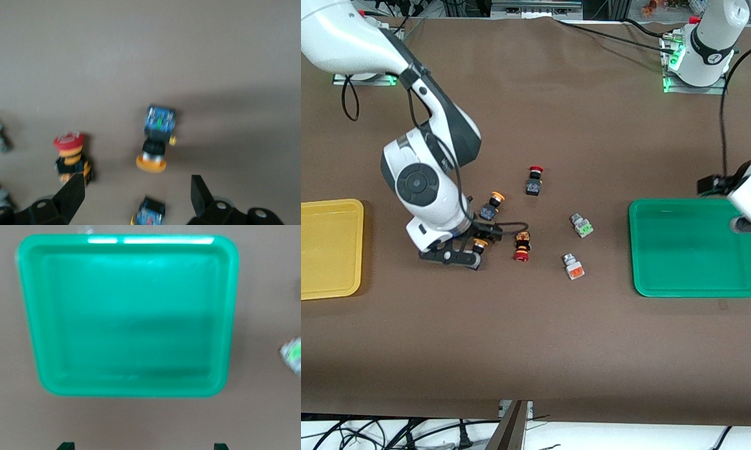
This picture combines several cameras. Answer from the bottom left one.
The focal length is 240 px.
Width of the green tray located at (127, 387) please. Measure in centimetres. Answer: 33.5 cm
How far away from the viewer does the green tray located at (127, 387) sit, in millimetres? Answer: 440 mm
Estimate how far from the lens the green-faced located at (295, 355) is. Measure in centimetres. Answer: 41.8 cm
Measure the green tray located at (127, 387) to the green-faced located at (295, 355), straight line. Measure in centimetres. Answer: 31.0 cm
